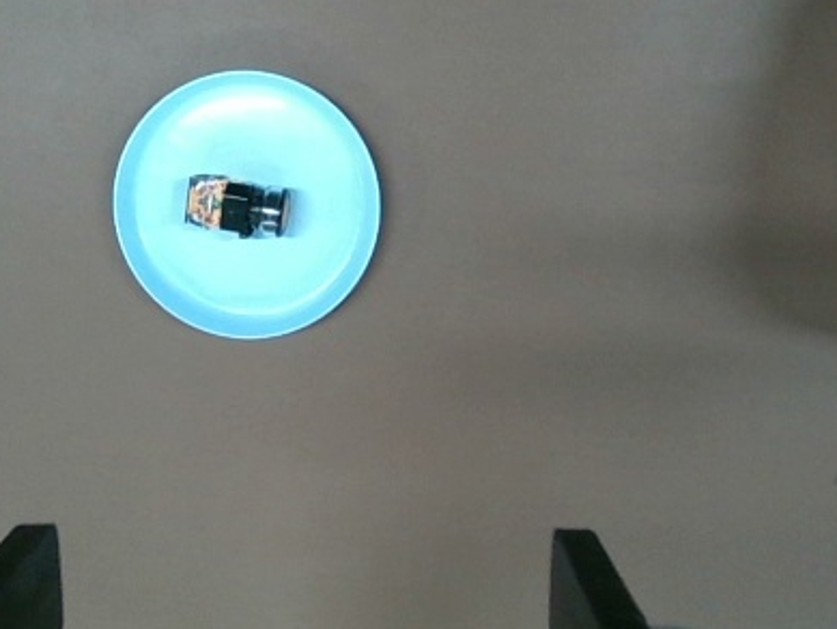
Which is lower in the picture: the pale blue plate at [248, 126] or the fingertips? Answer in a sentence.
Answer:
In the picture, the fingertips appear lower than the pale blue plate at [248, 126].
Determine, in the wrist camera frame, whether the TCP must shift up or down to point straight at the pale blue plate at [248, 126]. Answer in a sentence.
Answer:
Head up to aim at the pale blue plate.
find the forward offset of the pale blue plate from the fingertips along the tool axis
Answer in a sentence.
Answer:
I'd say 16.9 inches.
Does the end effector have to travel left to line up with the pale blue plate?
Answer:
Yep
